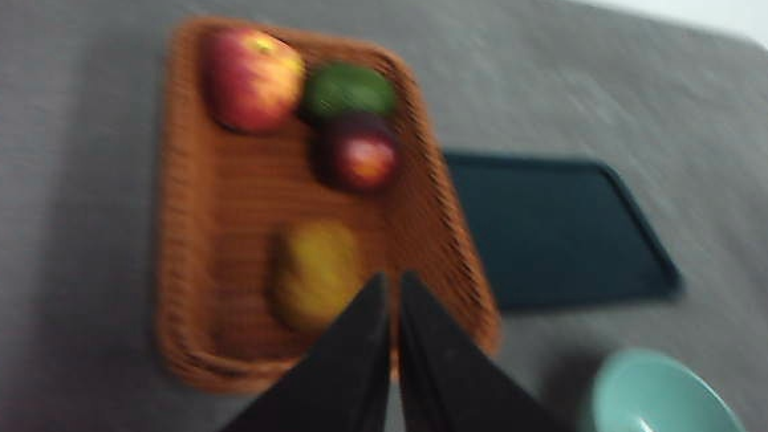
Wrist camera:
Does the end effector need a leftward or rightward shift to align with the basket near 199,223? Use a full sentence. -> Relative to the gripper, the basket near 199,223 is on the left.
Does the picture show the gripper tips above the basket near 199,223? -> No.
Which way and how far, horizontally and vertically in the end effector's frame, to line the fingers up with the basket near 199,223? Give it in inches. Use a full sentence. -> The alignment correction needed for the basket near 199,223 in the gripper frame is 4.8in left and 4.1in down.
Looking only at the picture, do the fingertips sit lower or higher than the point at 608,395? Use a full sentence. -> In the picture, the fingertips appear higher than the point at 608,395.
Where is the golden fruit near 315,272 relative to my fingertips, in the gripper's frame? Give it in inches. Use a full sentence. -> Measured from the fingertips in the gripper's frame, the golden fruit near 315,272 lies 1.9in left, 4.9in down and 8.0in forward.
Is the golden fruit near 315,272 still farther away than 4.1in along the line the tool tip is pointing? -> Yes.
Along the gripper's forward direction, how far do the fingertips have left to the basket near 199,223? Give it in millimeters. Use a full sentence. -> Moving straight along its axis, the tool tip reaches the level of the basket near 199,223 after 228mm.
